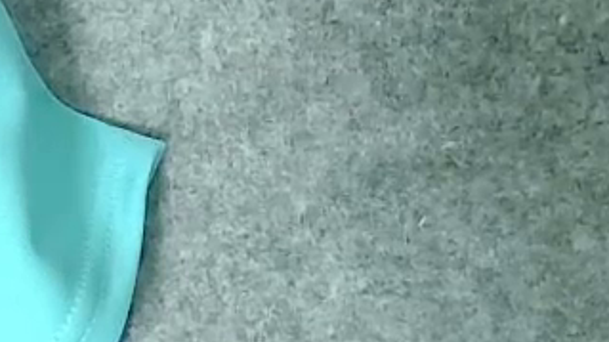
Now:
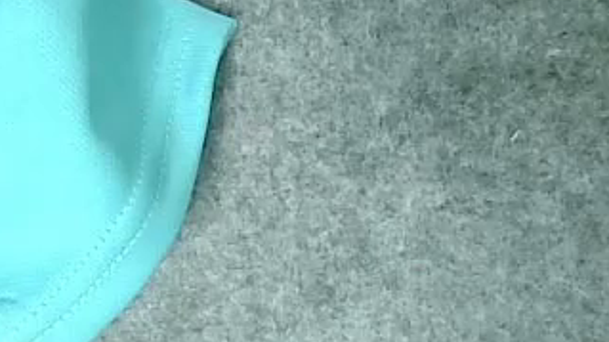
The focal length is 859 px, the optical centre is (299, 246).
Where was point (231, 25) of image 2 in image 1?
[161, 146]
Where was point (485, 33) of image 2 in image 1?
[386, 133]
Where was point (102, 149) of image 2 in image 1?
[44, 266]
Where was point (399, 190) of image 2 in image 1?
[325, 278]
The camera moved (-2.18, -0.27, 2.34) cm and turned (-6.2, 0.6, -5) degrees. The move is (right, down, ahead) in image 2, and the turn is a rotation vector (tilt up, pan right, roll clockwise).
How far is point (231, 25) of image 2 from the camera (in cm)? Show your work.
Match in image 1: (161, 146)
Lens distortion: small
Corrected for the turn = (161, 146) rotated by (6.2, -0.6, 5) degrees = (163, 38)
Shift in x = 163 - 231 = -68 px
Pixels from centre = 163 - 299 = -136 px
Depth = (focal length × move right - pixels from centre × move ahead) / shift = (859 × (-2.18) - (-136) × 2.34) / (-68) = (-1872.62 - (-318.24)) / (-68) = -1554.38 / (-68) = 22.9 cm
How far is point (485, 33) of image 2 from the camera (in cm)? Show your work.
Match in image 1: (386, 133)
Lens distortion: small
Corrected for the turn = (386, 133) rotated by (6.2, -0.6, 5) degrees = (392, 45)
Shift in x = 392 - 485 = -93 px
Pixels from centre = 392 - 299 = 93 px
Depth = (focal length × move right - pixels from centre × move ahead) / shift = (859 × (-2.18) - 93 × 2.34) / (-93) = (-1872.62 - 217.62) / (-93) = -2090.24 / (-93) = 22.5 cm
